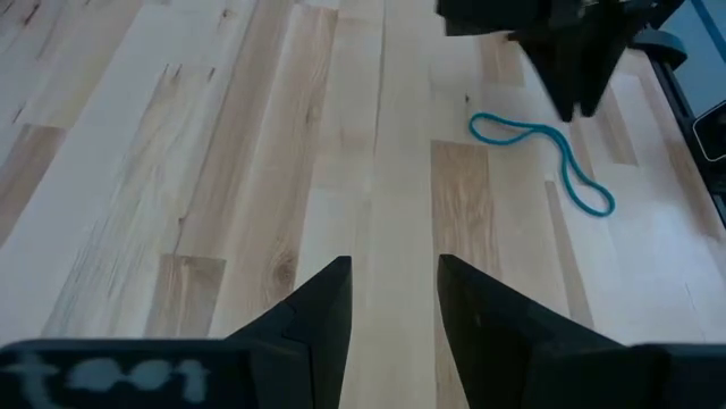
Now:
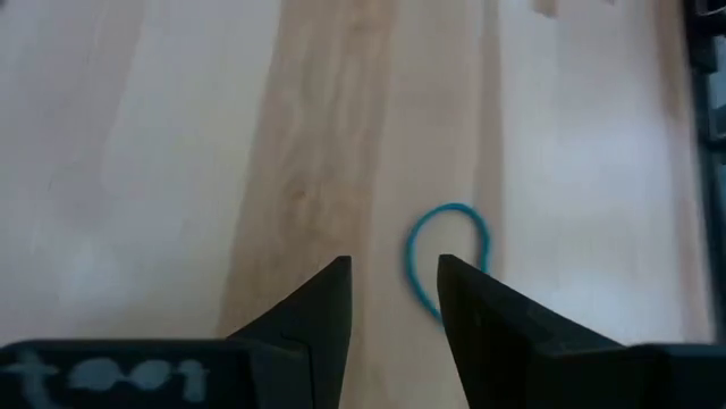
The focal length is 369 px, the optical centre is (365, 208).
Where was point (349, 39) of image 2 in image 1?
[472, 230]
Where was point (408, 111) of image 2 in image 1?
[516, 267]
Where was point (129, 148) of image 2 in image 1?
[375, 313]
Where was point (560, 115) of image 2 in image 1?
[618, 250]
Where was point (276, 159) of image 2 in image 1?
hidden
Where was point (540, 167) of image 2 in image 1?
[612, 289]
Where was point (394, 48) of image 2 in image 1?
[498, 230]
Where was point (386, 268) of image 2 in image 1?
hidden
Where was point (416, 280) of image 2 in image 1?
hidden
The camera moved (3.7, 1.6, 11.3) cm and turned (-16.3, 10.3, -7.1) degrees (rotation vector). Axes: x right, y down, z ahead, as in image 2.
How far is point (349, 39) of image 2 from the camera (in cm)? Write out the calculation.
Same point in image 1: (472, 230)
Lens distortion: small
Without the rotation = (472, 230) rotated by (16.3, -10.3, 7.1) degrees = (407, 134)
Parallax in y = 134 - 39 = 95 px
Pixels from centre = 134 - 208 = -74 px
Depth = (focal length · move down - pixels from centre · move ahead) / parallax = (369 · 1.6 - (-74) · 11.3) / 95 = (590.4 - (-836.2)) / 95 = 1426.6 / 95 = 15.0 cm
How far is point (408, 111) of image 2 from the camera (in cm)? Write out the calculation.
Same point in image 1: (516, 267)
Lens distortion: small
Without the rotation = (516, 267) rotated by (16.3, -10.3, 7.1) degrees = (440, 174)
Parallax in y = 174 - 111 = 63 px
Pixels from centre = 174 - 208 = -34 px
Depth = (focal length · move down - pixels from centre · move ahead) / parallax = (369 · 1.6 - (-34) · 11.3) / 63 = (590.4 - (-384.2)) / 63 = 974.6 / 63 = 15.5 cm
